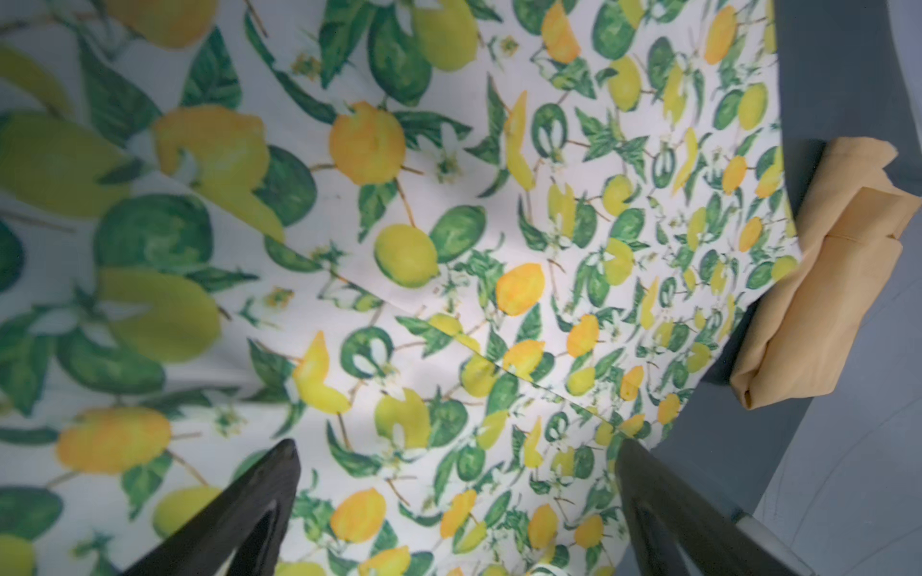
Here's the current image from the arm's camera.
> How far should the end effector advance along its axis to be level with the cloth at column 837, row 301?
152 mm
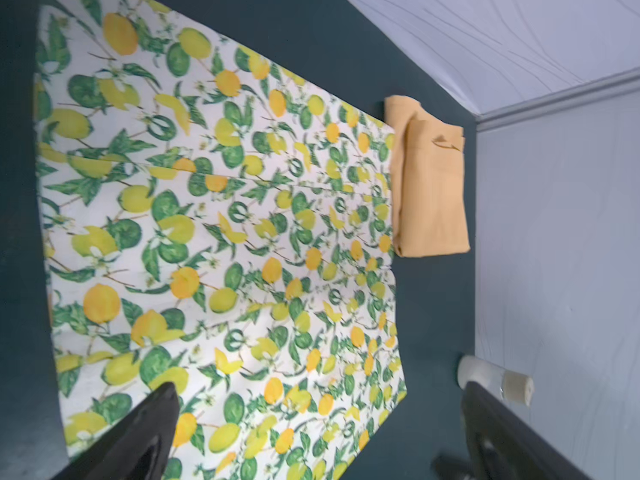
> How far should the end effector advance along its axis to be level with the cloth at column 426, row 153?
352 mm
